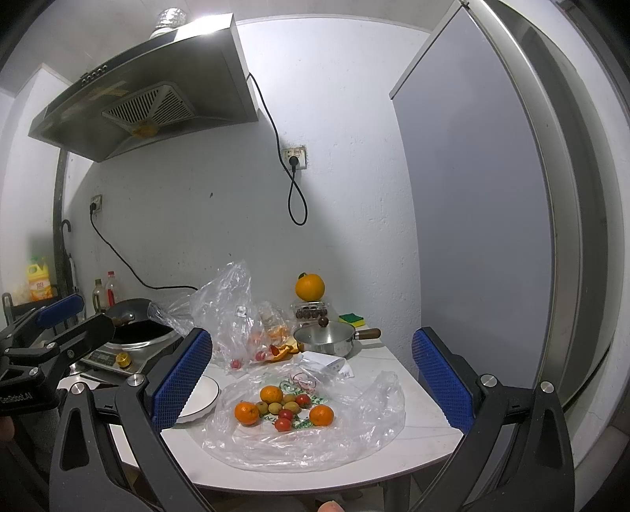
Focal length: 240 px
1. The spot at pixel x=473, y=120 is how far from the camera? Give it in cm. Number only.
35.6
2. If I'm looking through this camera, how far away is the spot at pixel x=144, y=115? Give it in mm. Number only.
623
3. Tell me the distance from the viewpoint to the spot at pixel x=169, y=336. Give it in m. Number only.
0.587
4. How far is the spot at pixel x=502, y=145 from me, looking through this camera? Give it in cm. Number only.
30.3
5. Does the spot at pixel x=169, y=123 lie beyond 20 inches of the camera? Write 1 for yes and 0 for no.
1
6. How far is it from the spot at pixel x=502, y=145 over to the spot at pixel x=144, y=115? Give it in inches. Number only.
41.9
